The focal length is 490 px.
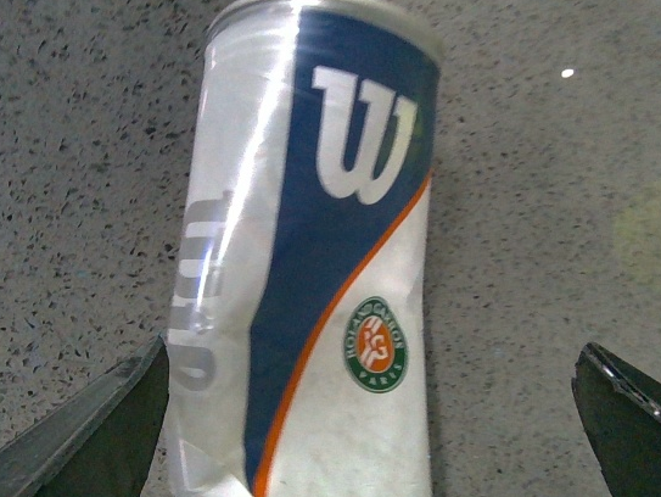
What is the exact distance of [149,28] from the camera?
0.175m

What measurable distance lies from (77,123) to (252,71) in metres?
0.085

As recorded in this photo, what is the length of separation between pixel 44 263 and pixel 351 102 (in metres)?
0.117

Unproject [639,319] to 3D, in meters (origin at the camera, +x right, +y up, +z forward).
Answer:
(0.147, -0.034, 0.231)

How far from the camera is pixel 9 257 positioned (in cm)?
15.7

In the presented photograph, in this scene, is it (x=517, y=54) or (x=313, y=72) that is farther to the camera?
(x=517, y=54)

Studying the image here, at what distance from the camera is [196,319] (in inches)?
4.32

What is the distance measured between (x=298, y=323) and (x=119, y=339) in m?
0.082

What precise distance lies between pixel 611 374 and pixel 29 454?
0.312 feet

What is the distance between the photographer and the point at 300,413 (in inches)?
4.54

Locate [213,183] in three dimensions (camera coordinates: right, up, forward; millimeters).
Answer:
(-28, 16, 116)

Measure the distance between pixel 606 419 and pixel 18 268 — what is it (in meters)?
0.170

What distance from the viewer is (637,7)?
248mm

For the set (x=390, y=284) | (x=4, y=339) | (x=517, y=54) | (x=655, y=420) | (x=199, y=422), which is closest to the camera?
(x=655, y=420)

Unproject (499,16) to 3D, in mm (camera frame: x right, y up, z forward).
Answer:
(79, 108, 224)

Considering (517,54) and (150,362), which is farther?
(517,54)

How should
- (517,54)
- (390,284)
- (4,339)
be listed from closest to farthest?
(390,284) → (4,339) → (517,54)

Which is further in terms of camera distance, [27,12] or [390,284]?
[27,12]

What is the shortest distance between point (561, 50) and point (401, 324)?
0.180 meters

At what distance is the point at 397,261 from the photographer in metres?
0.129

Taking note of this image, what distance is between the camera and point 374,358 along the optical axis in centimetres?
12.6

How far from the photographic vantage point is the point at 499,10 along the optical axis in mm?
224

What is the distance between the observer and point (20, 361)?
15.6cm
